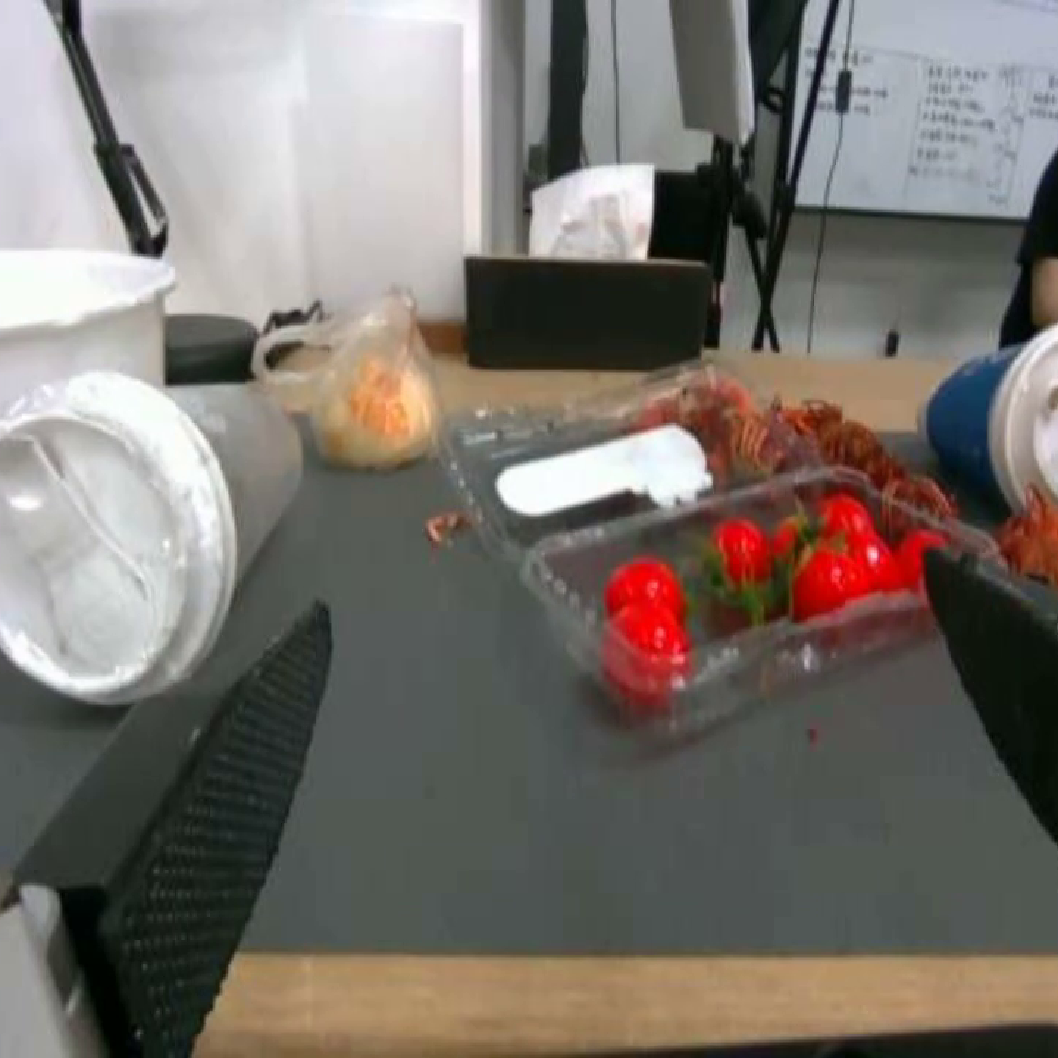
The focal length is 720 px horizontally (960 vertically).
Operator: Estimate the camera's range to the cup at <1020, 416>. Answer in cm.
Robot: 39.4
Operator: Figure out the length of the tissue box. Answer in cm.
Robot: 22.6
